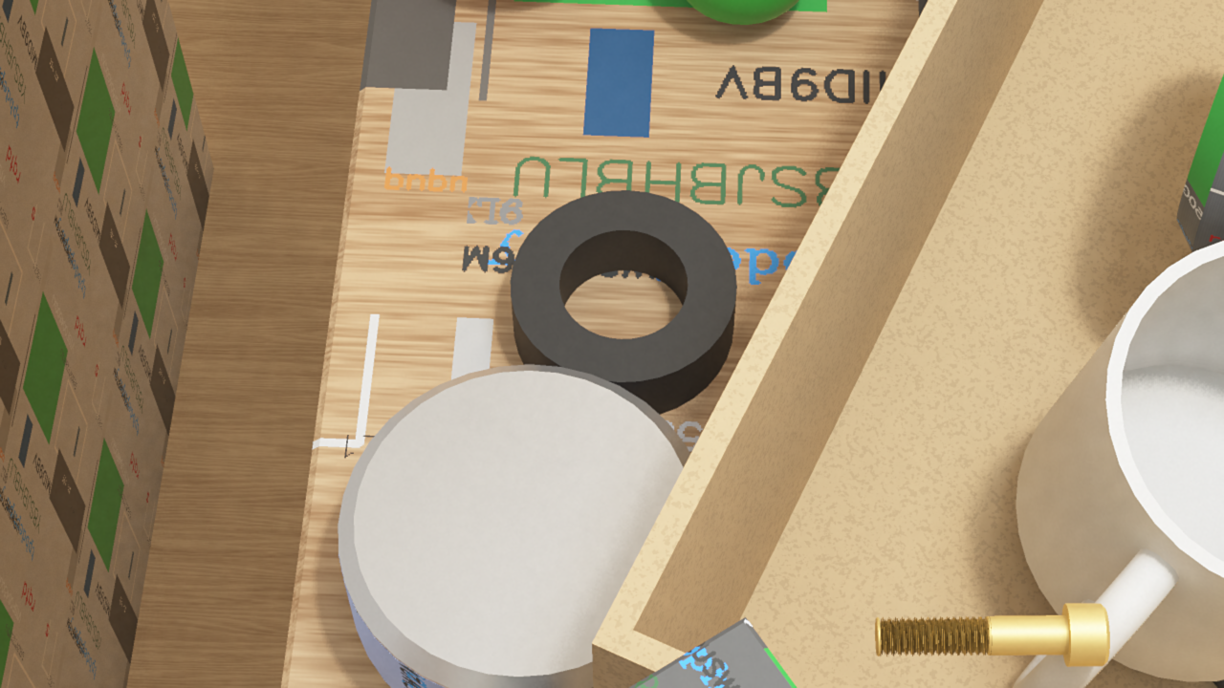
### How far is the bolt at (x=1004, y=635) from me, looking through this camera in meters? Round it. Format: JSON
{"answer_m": 0.4}

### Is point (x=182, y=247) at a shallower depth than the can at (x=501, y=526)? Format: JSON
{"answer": false}

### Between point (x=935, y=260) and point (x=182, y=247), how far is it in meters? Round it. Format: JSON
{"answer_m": 1.1}

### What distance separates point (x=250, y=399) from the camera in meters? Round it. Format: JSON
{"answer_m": 1.6}

